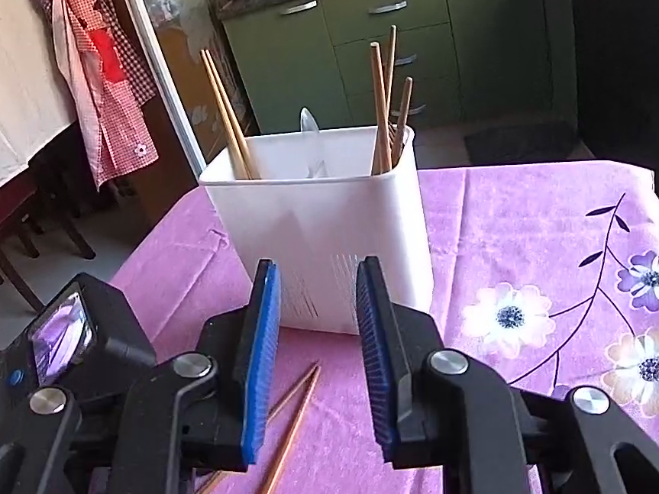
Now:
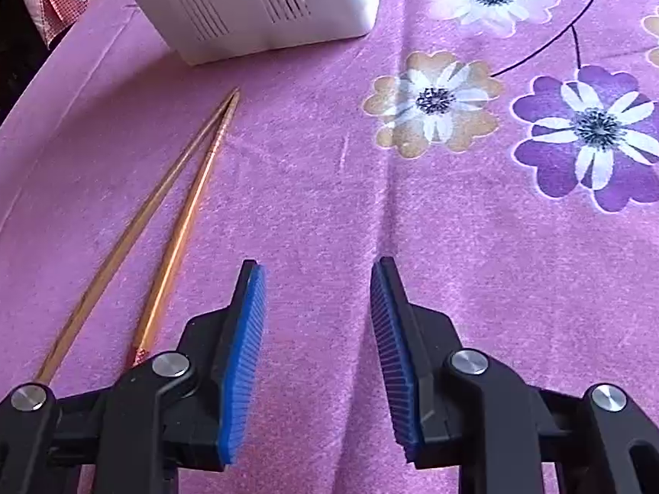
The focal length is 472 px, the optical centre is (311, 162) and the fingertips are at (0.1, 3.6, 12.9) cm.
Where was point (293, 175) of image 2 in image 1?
[360, 439]
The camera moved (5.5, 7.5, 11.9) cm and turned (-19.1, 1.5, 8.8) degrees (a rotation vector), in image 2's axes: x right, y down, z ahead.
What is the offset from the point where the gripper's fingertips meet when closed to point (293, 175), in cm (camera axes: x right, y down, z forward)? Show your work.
Same point in image 1: (360, 439)
Lens distortion: too large to triangulate
Estimated depth ≈ 20.9 cm
Right of the camera = (x - centre x) * depth / focal length = (293 - 311) * 20.9 / 472 = -0.8 cm
Down from the camera = (y - centre y) * depth / focal length = (175 - 162) * 20.9 / 472 = 0.6 cm
Offset = (right, down, depth) - fingertips = (-0.8, 0.6, 20.9) - (0.1, 3.6, 12.9) = (-0.9, -3.0, 8.0) cm
Between the fingers? no
